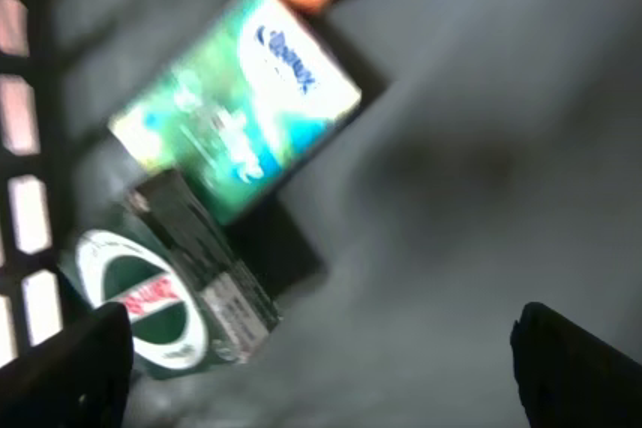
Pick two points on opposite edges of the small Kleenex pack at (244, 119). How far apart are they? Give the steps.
Physical span: about 5.1 cm
Endpoints: (184, 54), (287, 165)
Span in pixels = sqrt((287 - 184)^2 + (165 - 54)^2) = 151 px
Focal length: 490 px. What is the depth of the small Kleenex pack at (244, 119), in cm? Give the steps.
Depth = focal length * physical span / span in pixels = 490 * 5.1 / 151 = 16.5 cm
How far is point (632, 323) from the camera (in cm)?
19.0
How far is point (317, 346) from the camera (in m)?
0.20
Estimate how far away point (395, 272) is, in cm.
19.4
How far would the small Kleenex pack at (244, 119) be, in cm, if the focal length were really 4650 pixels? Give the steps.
Depth = focal length * physical span / span in pixels = 4650 * 5.1 / 151 = 157.1 cm
